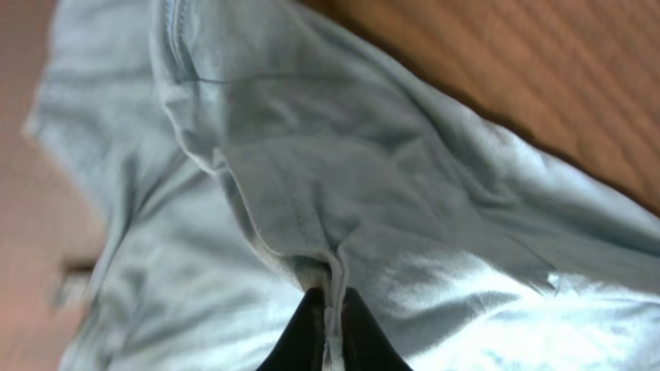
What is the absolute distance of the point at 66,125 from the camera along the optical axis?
13.9 cm

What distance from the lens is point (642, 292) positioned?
0.25 m

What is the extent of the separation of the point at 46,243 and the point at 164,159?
0.237 ft

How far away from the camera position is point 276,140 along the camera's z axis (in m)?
0.16

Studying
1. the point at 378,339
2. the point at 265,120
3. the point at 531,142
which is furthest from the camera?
the point at 531,142

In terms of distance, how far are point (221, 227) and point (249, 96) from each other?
2.69 inches

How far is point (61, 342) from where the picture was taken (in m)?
0.19

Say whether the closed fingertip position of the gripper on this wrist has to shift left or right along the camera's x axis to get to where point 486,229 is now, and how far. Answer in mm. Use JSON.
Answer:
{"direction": "right", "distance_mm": 99}

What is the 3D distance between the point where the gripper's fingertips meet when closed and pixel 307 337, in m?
0.03

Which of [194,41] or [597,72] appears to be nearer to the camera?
[194,41]

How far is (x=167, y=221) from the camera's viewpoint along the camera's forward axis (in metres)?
0.17

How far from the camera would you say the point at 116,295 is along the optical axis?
0.18 metres

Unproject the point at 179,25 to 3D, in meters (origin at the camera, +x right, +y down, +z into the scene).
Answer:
(-0.061, -0.065, 0.133)

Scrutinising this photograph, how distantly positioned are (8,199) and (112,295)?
0.07m

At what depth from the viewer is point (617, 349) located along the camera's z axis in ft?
0.94

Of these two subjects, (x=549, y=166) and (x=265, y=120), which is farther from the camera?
(x=549, y=166)

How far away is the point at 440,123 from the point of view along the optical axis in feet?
0.60

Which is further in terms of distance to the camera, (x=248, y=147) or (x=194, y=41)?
(x=248, y=147)

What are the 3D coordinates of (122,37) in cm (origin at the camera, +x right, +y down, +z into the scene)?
(-8.3, -5.9, 13.1)

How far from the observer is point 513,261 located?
220mm

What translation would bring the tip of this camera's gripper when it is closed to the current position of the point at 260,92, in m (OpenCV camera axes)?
(-0.032, -0.077, 0.058)

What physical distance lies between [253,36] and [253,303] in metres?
0.14

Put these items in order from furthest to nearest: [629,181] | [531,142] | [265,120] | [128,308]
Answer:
[629,181] → [531,142] → [128,308] → [265,120]

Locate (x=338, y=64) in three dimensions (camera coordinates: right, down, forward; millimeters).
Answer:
(3, -57, 157)

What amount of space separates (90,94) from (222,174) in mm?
62

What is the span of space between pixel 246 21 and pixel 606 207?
26.8 centimetres

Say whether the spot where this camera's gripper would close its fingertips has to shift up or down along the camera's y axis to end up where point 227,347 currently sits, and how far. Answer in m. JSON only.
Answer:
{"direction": "down", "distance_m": 0.064}
